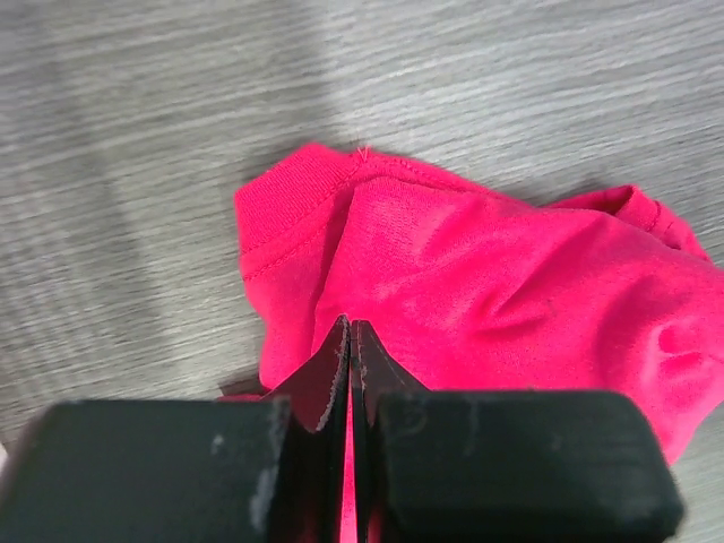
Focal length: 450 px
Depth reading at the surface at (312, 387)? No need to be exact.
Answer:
9 centimeters, roughly.
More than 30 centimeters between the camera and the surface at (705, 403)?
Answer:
No
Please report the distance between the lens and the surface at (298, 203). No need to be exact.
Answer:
Roughly 15 centimeters.
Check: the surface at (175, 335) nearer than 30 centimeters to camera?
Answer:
Yes
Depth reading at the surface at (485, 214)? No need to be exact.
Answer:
15 centimeters or so.
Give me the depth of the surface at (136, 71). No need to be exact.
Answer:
The depth is 14 centimeters.
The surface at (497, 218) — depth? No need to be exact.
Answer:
Somewhere near 15 centimeters.
